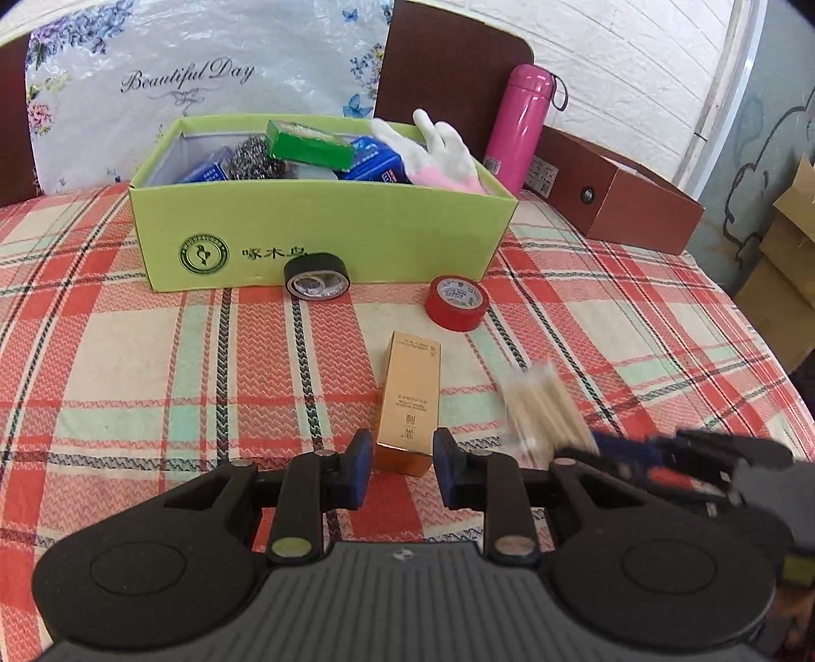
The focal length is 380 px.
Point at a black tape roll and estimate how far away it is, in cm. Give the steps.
Location: (318, 276)
Edge pixels: (285, 281), (347, 273)
Apparent span = √((347 - 285)² + (281 - 273)²) = 63 px
Physical span ≈ 4.4 cm
Distance = focal length × physical span / apparent span = 380 × 4.4 / 63 = 26.5 cm
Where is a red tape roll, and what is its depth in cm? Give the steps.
Location: (457, 302)
Edge pixels: (428, 294), (485, 313)
Apparent span = √((485 - 428)² + (313 - 294)²) = 60 px
Physical span ≈ 4.4 cm
Distance = focal length × physical span / apparent span = 380 × 4.4 / 60 = 27.9 cm
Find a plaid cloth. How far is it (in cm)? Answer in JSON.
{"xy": [128, 389], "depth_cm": 18.1}
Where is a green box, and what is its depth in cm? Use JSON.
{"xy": [205, 235], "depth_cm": 21.7}
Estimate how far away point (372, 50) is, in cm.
35.7
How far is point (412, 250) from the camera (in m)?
0.28
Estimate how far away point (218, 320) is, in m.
0.23
